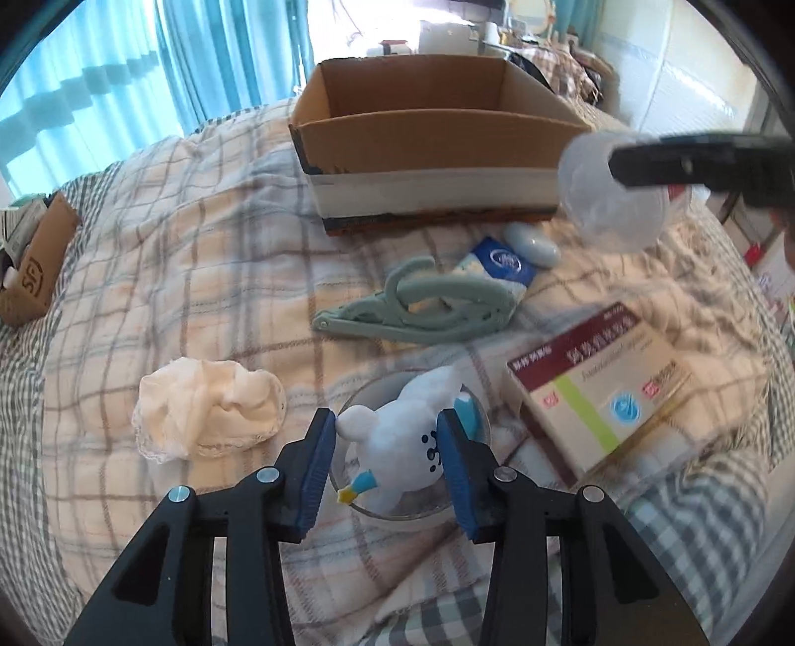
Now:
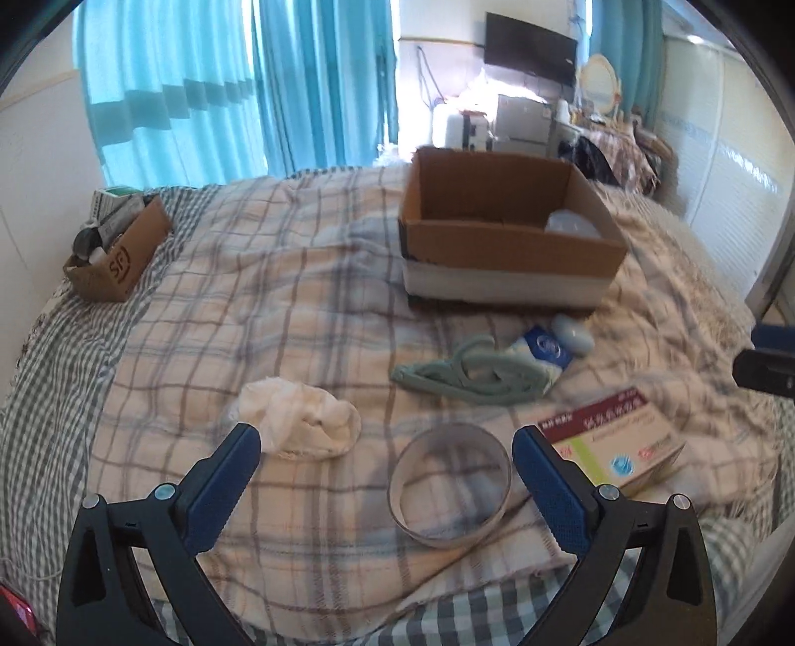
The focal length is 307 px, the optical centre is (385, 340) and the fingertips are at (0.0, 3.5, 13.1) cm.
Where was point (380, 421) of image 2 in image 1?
[310, 385]
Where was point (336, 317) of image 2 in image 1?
[240, 268]
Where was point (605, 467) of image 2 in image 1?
[605, 414]
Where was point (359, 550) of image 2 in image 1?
[317, 553]
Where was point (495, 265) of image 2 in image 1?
[422, 164]
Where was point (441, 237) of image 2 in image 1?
[347, 138]
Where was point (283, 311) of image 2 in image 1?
[183, 276]
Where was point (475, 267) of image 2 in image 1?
[397, 169]
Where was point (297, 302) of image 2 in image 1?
[198, 262]
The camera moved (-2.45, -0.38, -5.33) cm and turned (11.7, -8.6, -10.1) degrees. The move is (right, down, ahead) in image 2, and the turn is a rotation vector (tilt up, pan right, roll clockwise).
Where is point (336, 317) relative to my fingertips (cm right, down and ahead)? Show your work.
Same point in image 1: (240, 268)
Lens distortion: too large to triangulate
Depth ~ 29.9 cm
Right of the camera = (x - centre x) * depth / focal length = (336 - 385) * 29.9 / 307 = -4.8 cm
Down from the camera = (y - centre y) * depth / focal length = (317 - 340) * 29.9 / 307 = -2.2 cm
Offset = (right, down, depth) - fingertips = (-4.8, -2.2, 29.9) - (0.0, 3.5, 13.1) = (-4.8, -5.7, 16.8) cm
Between the fingers? no
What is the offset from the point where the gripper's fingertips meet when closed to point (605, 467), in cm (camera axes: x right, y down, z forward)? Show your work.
Same point in image 1: (605, 414)
Lens distortion: too large to triangulate
Depth ~ 14.2 cm
Right of the camera ~ 13.7 cm
Down from the camera ~ 8.0 cm
Offset = (right, down, depth) - fingertips = (13.7, 8.0, 14.2) - (0.0, 3.5, 13.1) = (13.7, 4.5, 1.1) cm
Between the fingers? no
